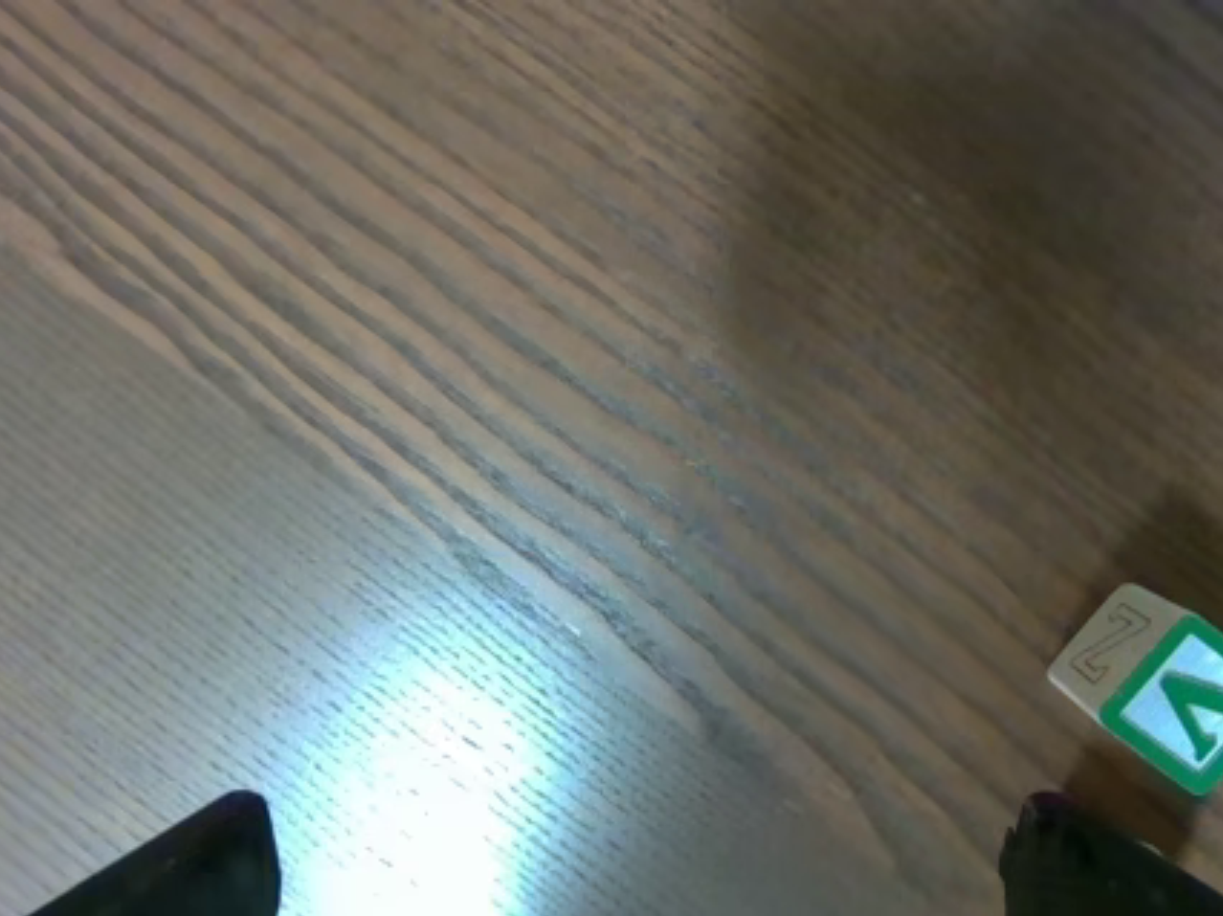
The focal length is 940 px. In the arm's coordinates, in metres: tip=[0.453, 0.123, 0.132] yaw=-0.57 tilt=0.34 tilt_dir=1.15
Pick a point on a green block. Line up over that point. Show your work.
Green block: at (1195, 704)
Spot straight below the gripper: (657, 588)
Offset right in the image ≈ 0.116 m
Offset up in the image ≈ -0.016 m
Image right, in the arm's axes = (cos(yaw), sin(yaw)) = (cos(-0.57), sin(-0.57)) = (0.842, -0.540)
Image up, in the arm's axes = (-sin(yaw), cos(yaw)) = (0.540, 0.842)
Move = offset right × image right + offset up × image up = 0.116 × (0.842, -0.540) + (-0.016) × (0.540, 0.842) = (0.089, -0.076) m
Goal = tip + move = (0.453, 0.123) + (0.089, -0.076) = (0.542, 0.047) m
Length of the move = √(0.089² + (-0.076)²) = 0.117 m
Lined up already (within 0.02 m)? 0.117 ≥ 0.02, so no
